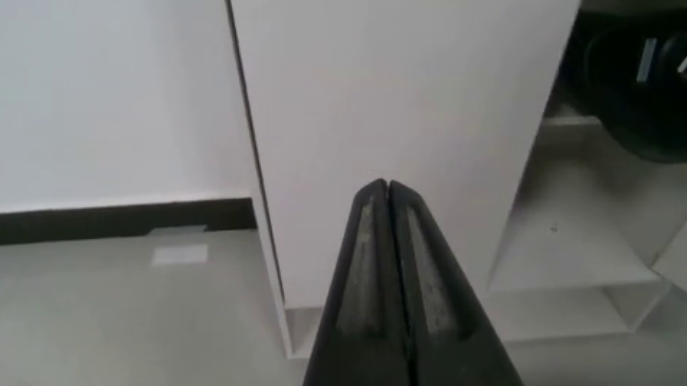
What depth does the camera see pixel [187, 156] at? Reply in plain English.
Looks like 65.4 cm.
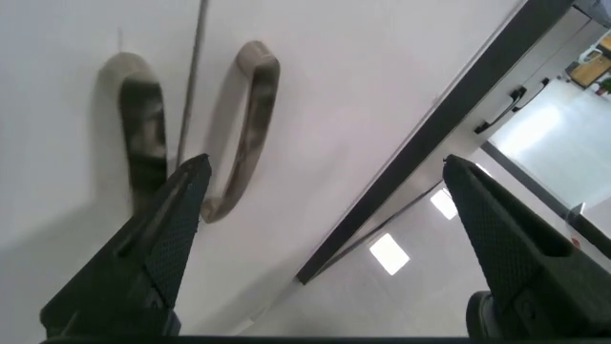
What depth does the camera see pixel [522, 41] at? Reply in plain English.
Looks like 36.9 cm.
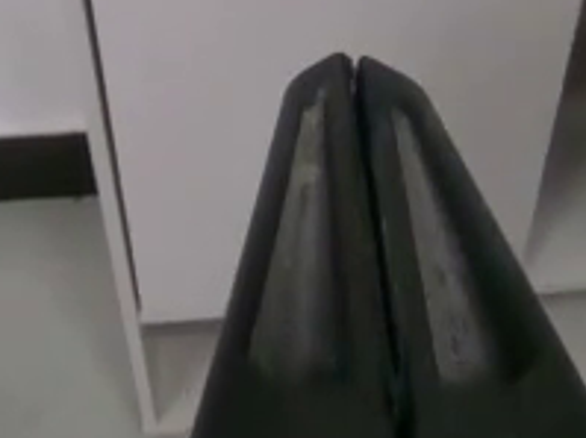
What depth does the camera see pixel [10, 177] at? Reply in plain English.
Looks like 75.5 cm.
